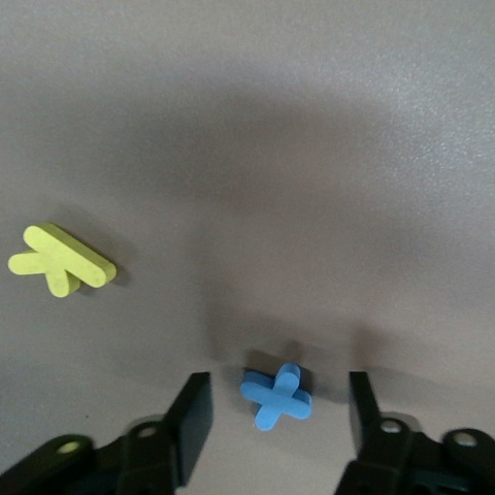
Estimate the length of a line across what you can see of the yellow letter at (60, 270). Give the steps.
True size ≈ 2.2 cm
Edges: (49, 291), (78, 239)
Apparent size = √((78 − 49)² + (291 − 239)²) = 60 px
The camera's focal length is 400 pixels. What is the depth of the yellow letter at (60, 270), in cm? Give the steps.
Depth = focal length × true size ÷ apparent size = 400 × 2.2 ÷ 60 = 14.7 cm
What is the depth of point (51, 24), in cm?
13.1
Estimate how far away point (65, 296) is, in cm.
15.8
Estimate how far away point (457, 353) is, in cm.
15.5
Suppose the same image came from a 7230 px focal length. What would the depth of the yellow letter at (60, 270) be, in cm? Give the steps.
Depth = focal length × true size ÷ apparent size = 7230 × 2.2 ÷ 60 = 265.1 cm
